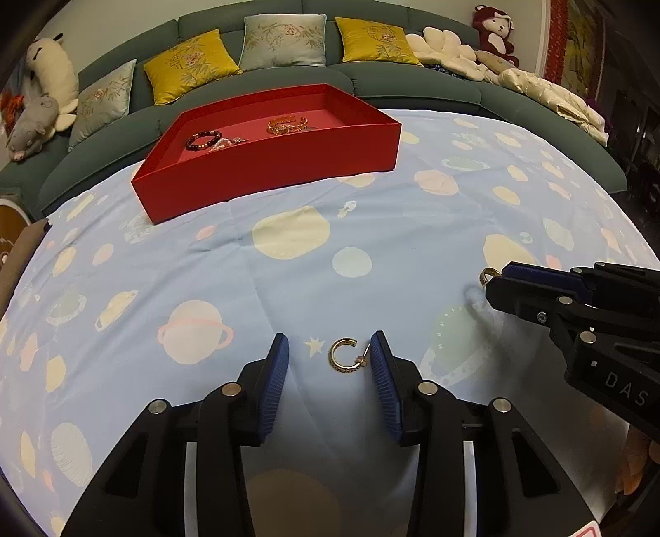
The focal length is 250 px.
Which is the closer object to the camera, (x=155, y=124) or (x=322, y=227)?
(x=322, y=227)

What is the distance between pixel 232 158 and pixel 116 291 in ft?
0.457

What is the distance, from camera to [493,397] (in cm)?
10.3

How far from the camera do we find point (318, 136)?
183mm

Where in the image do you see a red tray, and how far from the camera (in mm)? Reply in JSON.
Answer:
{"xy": [264, 173], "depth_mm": 196}

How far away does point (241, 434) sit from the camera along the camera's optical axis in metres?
0.064

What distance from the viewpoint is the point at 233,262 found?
0.160 m

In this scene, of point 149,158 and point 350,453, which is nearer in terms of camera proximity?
point 350,453

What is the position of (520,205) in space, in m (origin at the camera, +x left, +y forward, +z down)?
(-0.197, 0.205, -0.075)

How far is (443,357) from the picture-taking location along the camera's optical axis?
0.392 ft

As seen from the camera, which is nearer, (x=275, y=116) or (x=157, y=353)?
(x=157, y=353)

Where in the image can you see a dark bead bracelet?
(202,139)

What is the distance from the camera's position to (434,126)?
32.9cm

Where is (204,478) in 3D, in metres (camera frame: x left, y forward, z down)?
(0.030, 0.041, 0.048)

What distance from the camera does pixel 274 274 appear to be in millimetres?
154

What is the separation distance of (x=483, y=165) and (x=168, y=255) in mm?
346

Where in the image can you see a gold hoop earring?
(344, 355)

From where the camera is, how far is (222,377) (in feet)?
0.375

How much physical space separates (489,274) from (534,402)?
84mm

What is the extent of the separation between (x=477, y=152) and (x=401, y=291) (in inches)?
10.79
